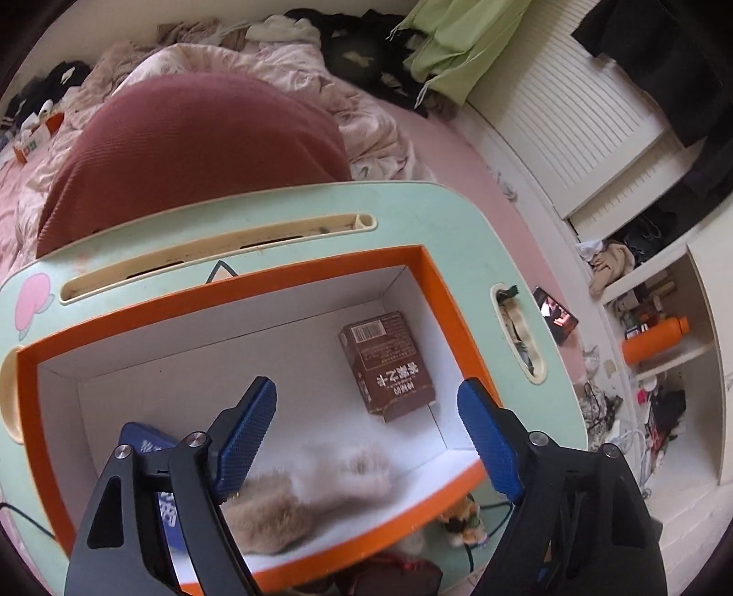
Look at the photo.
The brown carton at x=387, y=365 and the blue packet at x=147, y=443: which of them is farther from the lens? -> The farther one is the brown carton.
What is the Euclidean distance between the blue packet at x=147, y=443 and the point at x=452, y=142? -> 958 millimeters or so.
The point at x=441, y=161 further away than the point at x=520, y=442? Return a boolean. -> true
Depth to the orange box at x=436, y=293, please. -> Somewhere near 149 millimeters.
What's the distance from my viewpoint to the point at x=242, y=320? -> The point at x=242, y=320 sits about 141 millimeters away.
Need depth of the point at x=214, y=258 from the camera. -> The camera is 181 millimeters from the point at x=214, y=258.
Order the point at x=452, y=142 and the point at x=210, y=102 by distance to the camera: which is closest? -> The point at x=210, y=102, I think.
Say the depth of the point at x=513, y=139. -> Somewhere near 663 millimeters.
